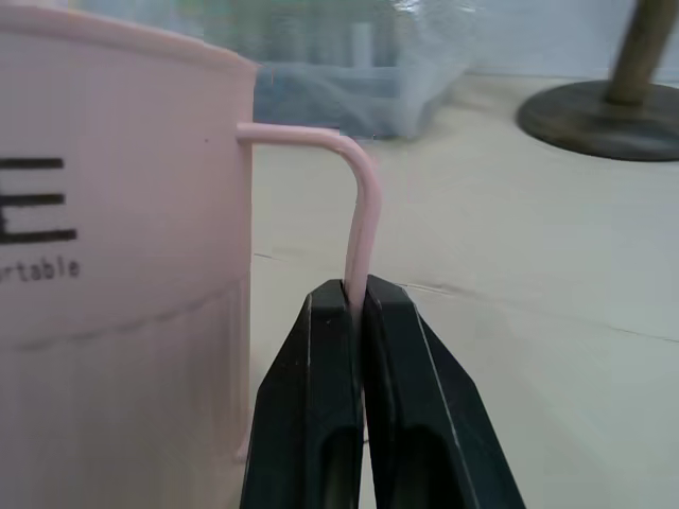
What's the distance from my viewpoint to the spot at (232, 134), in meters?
It's 0.079 metres away.

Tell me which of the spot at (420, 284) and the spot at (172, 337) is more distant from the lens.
The spot at (420, 284), it's more distant.

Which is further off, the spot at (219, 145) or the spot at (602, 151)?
The spot at (602, 151) is deeper.

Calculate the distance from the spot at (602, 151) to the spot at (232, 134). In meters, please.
Looks like 0.331 metres.

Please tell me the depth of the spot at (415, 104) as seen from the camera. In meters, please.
It's about 0.341 metres away.

